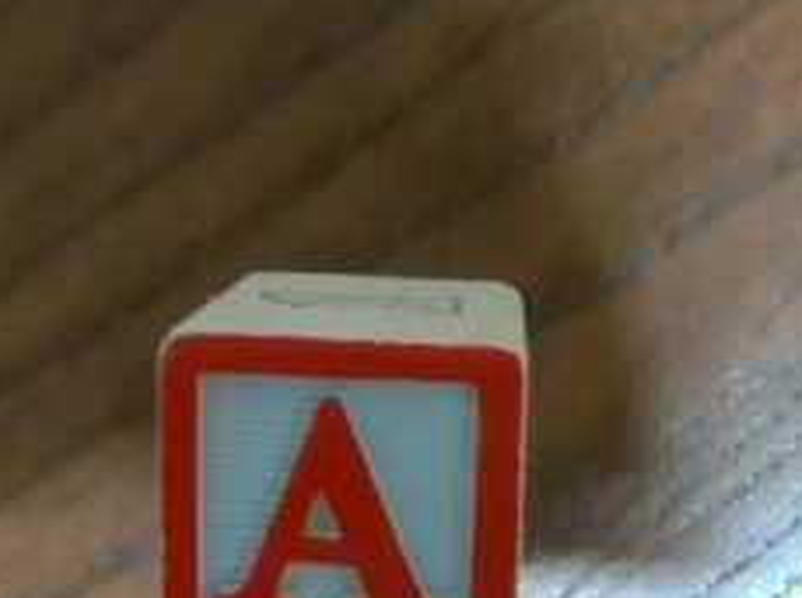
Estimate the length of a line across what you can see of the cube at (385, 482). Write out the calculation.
Actual size ≈ 2.9 cm
Edge pixels: (161, 472), (518, 488)
Size in the image = √((518 − 161)² + (488 − 472)²) = 357 px
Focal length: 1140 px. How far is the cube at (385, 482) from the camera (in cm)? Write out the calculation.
Distance = focal length × actual size / size in the image = 1140 × 2.9 / 357 = 9.3 cm
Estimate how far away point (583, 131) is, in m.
0.12
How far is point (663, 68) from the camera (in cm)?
11.4
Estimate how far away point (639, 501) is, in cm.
12.1
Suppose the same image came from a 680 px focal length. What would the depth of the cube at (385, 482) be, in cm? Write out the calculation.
Distance = focal length × actual size / size in the image = 680 × 2.9 / 357 = 5.5 cm
